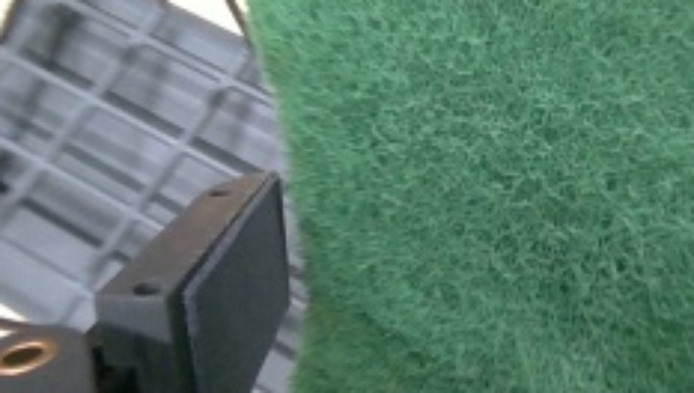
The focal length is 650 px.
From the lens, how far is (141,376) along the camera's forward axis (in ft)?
0.232

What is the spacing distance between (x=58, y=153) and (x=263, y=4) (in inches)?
4.96

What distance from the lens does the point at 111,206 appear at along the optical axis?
0.184 metres

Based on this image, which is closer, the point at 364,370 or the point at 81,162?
the point at 364,370

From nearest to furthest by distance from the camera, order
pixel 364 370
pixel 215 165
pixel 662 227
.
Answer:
pixel 662 227 < pixel 364 370 < pixel 215 165

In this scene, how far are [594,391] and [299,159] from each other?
0.046m

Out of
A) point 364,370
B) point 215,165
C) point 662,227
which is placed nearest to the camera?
point 662,227

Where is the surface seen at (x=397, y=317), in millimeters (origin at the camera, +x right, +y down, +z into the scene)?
(7, 15, 82)

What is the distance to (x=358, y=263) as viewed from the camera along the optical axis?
0.083m

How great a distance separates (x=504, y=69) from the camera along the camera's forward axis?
0.228 ft

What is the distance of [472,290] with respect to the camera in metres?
0.077

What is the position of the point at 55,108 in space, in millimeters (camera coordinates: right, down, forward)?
(-78, -24, 191)

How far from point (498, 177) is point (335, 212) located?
22 mm

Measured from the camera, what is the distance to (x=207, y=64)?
17.7 centimetres

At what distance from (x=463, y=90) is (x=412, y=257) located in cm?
2.2

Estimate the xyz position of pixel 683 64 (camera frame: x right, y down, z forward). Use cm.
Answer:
(4.0, -1.6, 7.1)

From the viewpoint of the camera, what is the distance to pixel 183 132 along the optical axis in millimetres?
178

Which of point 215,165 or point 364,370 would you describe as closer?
point 364,370

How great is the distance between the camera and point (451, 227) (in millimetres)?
77

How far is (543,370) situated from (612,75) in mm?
37

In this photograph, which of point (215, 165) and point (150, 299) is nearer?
point (150, 299)

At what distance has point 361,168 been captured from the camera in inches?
3.13

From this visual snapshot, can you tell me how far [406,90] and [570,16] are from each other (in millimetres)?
22
